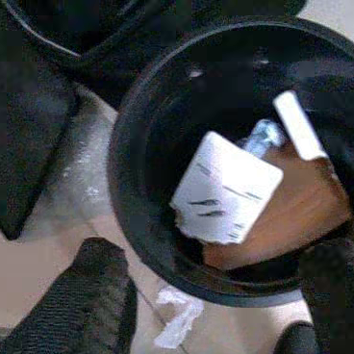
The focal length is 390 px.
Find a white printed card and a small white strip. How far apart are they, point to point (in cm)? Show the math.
White printed card: at (226, 189), depth ≈ 42.6 cm
Small white strip: at (298, 124), depth ≈ 40.6 cm
Difference in the image plane ≈ 9.9 cm
Depth difference = 42.6 - 40.6 = 2.0 cm
Distance = √(difference in the image plane² + depth difference²) = √(9.9² + 2.0²) = 10.1 cm
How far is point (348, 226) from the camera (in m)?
0.397
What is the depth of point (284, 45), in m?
0.349
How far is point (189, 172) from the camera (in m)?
0.432
